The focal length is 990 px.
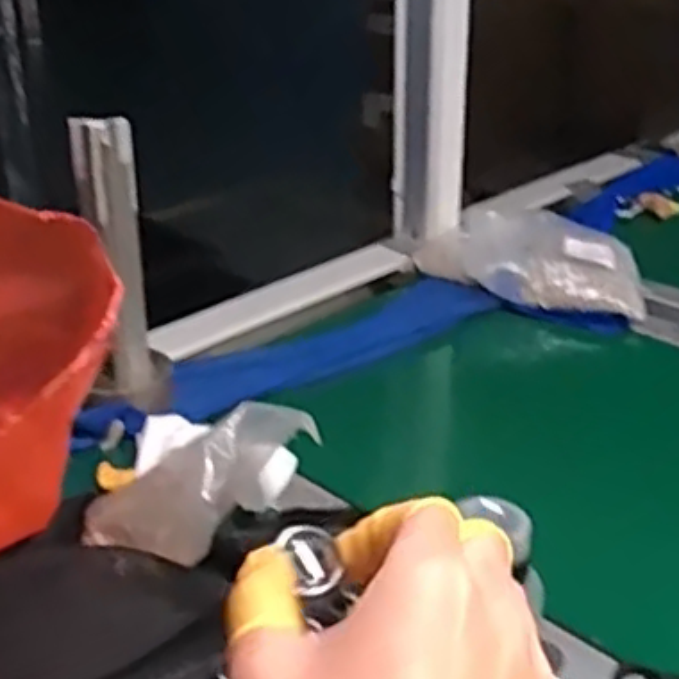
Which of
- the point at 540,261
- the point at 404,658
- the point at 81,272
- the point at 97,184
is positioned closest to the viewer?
the point at 404,658

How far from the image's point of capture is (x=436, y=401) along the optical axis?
1.055 meters

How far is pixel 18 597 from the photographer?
58.6cm

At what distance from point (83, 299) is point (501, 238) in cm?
58.9

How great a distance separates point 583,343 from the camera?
1.027m

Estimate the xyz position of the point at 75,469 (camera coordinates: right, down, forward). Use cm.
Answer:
(-21.1, 10.4, 79.2)

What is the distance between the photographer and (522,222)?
114.6 cm

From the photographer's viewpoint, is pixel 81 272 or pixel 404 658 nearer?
pixel 404 658

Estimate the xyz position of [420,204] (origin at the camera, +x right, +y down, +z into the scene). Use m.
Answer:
(0.097, -0.162, 1.190)

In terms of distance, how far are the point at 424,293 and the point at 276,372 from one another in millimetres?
242

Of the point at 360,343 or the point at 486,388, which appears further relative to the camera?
the point at 486,388

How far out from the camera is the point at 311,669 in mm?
253

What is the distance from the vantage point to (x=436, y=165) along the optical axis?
117.2 cm

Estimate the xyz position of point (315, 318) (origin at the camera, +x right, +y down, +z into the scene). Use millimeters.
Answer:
(-26, -22, 1079)

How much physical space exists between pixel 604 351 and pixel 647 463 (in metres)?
0.128

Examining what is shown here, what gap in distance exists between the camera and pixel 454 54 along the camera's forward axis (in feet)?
3.602

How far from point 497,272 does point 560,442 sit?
197mm

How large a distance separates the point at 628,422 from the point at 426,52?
1.539ft

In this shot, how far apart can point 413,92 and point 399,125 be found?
69 millimetres

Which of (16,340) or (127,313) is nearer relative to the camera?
(16,340)

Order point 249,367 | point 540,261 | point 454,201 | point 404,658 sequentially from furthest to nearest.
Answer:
point 454,201 > point 540,261 > point 249,367 > point 404,658

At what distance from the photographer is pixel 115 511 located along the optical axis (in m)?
0.651

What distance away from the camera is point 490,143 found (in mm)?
2234
